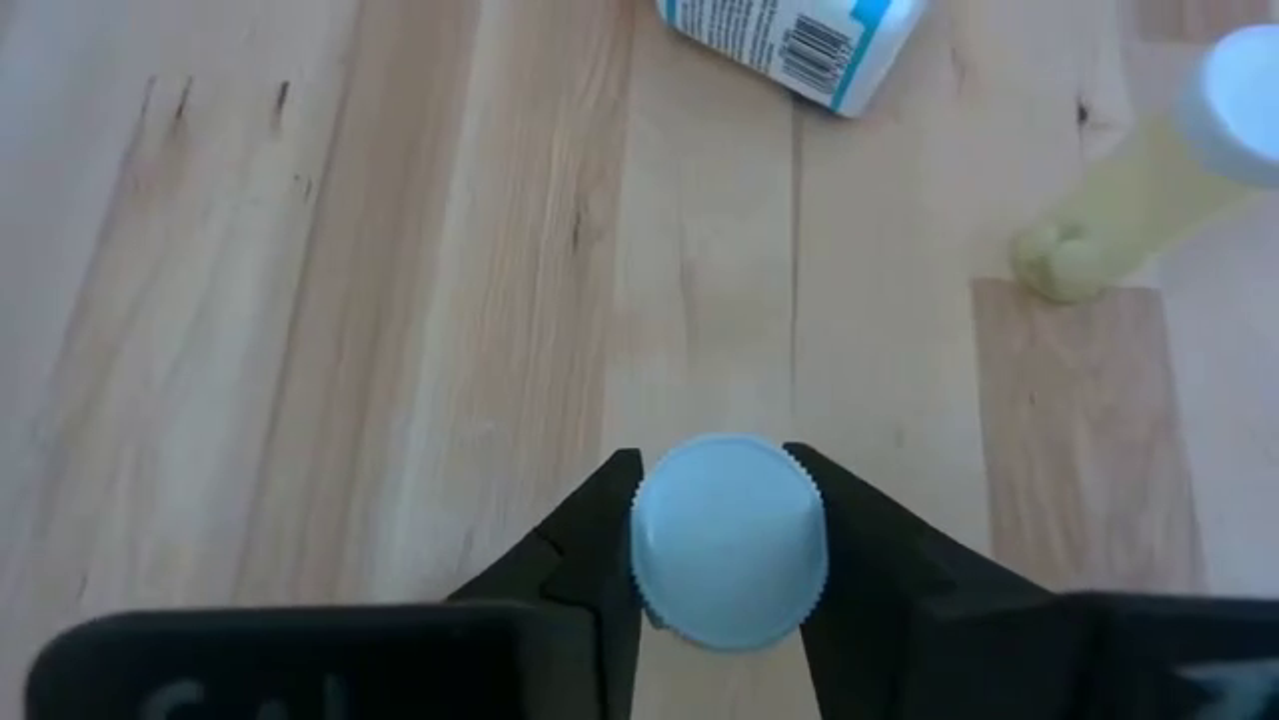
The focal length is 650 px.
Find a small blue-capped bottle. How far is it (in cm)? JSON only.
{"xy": [728, 541], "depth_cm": 8.0}
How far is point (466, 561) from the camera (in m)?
0.141
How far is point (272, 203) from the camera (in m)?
0.166
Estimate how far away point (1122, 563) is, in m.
0.139
